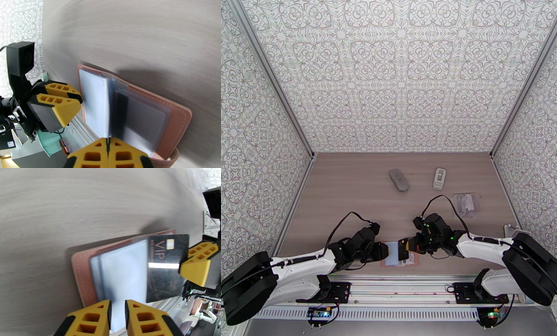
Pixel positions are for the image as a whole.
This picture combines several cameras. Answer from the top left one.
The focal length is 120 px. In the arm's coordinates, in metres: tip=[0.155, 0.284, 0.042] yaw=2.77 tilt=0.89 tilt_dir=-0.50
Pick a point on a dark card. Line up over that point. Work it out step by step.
Dark card: at (138, 119)
Going straight down, the gripper lands at: (131, 131)
Error right in the picture ≈ 0.006 m
Error up in the picture ≈ 0.017 m
Picture right, in the arm's axes = (cos(yaw), sin(yaw)) = (cos(2.77), sin(2.77)) = (-0.932, 0.363)
Picture up, in the arm's axes = (-sin(yaw), cos(yaw)) = (-0.363, -0.932)
Move = error right * picture right + error up * picture up = 0.006 * (-0.932, 0.363) + 0.017 * (-0.363, -0.932) = (-0.012, -0.014) m
Goal = tip + move = (0.155, 0.284) + (-0.012, -0.014) = (0.143, 0.270) m
Length of the move = sqrt((-0.012)^2 + (-0.014)^2) = 0.018 m
Lined up before moving (within 0.02 m)? 0.018 < 0.02, so yes
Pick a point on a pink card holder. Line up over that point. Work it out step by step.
Pink card holder: at (179, 119)
Going straight down, the gripper lands at: (131, 131)
Error right in the picture ≈ 0.039 m
Error up in the picture ≈ 0.034 m
Picture right, in the arm's axes = (cos(yaw), sin(yaw)) = (cos(2.77), sin(2.77)) = (-0.932, 0.363)
Picture up, in the arm's axes = (-sin(yaw), cos(yaw)) = (-0.363, -0.932)
Move = error right * picture right + error up * picture up = 0.039 * (-0.932, 0.363) + 0.034 * (-0.363, -0.932) = (-0.049, -0.018) m
Goal = tip + move = (0.155, 0.284) + (-0.049, -0.018) = (0.106, 0.266) m
Length of the move = sqrt((-0.049)^2 + (-0.018)^2) = 0.052 m
Lined up before moving (within 0.02 m)? 0.052 >= 0.02, so no
